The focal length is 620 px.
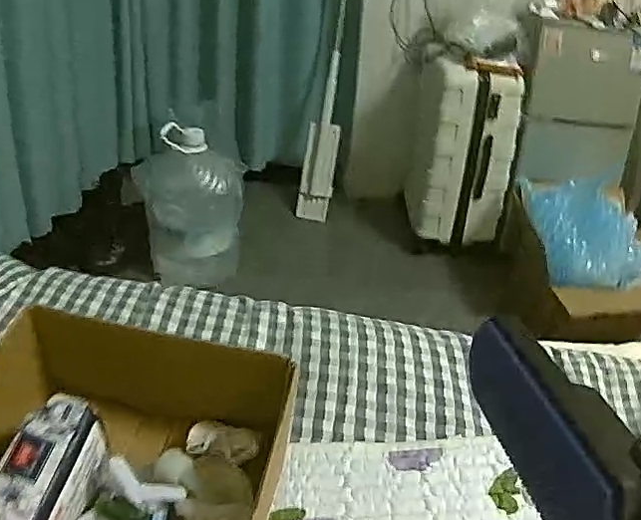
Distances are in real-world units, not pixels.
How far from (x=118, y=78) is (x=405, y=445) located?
77.67 inches

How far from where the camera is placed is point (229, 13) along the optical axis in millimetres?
2028

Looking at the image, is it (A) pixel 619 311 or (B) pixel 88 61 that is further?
(B) pixel 88 61

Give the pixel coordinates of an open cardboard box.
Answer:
(266, 427)

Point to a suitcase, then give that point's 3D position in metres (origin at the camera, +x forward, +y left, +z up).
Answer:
[466, 157], at (1.786, -0.438, 0.291)

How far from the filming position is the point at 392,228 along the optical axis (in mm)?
2145

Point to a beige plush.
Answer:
(221,482)

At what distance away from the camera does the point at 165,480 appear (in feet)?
1.416

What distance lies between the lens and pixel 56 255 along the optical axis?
1736 millimetres

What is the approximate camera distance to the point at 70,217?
1903 millimetres

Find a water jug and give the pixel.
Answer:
(191, 197)

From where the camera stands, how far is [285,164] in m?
2.323

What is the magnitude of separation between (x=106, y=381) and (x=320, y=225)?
167.0 cm

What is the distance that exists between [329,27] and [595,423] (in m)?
2.141

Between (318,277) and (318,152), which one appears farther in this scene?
(318,152)

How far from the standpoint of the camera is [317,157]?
2107 mm

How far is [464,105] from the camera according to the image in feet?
5.584

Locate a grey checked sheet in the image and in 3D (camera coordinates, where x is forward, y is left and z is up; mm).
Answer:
(376, 368), at (577, -54, -103)

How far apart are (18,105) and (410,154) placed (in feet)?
4.485

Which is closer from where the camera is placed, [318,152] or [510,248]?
[510,248]

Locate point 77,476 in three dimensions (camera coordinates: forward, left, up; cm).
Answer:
(38.4, 15.9, -15.7)

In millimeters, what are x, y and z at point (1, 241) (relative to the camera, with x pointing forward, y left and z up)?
(1508, 856, 25)

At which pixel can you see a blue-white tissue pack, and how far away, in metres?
(37, 462), 0.364 metres
